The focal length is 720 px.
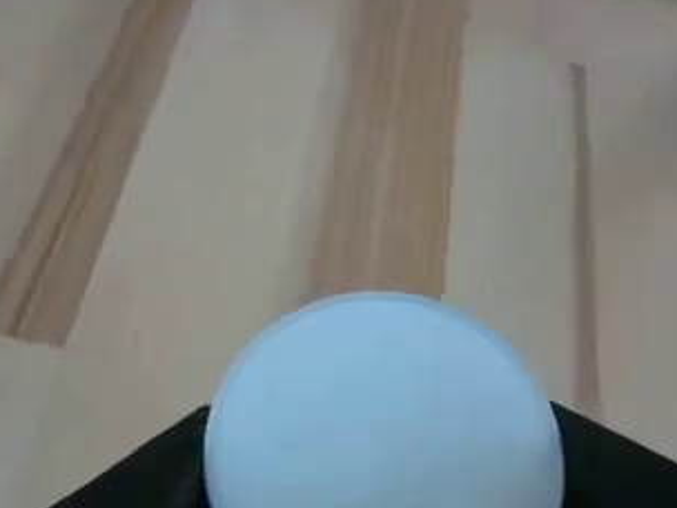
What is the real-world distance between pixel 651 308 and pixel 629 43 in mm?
114

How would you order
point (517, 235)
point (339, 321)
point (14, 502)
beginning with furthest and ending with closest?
point (517, 235) → point (14, 502) → point (339, 321)

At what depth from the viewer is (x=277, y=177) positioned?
0.681 feet

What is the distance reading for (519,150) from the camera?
232 millimetres

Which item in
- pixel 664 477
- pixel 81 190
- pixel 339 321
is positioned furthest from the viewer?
pixel 81 190

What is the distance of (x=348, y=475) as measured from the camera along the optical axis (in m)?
0.089

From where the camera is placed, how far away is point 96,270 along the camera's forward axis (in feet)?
0.591

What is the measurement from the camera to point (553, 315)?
0.201 m

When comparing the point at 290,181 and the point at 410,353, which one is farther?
the point at 290,181

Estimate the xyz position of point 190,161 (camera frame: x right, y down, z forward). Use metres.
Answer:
(-0.042, -0.026, 0.205)

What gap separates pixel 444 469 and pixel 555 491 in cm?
1.4

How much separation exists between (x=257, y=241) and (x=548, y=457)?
119 millimetres

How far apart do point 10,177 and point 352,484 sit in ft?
0.474

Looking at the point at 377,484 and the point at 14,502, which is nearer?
the point at 377,484

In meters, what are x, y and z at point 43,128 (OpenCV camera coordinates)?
(-0.083, -0.035, 0.201)

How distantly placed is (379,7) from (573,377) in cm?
14.2

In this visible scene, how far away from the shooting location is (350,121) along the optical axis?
0.225 metres

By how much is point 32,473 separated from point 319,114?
131 mm

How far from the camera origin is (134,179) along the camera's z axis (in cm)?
19.8

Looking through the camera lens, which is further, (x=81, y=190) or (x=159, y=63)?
(x=159, y=63)

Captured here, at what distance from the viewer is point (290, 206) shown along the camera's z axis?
20.3 cm

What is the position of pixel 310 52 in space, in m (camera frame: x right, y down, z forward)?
(-0.009, -0.065, 0.238)

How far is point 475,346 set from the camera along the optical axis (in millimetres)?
97
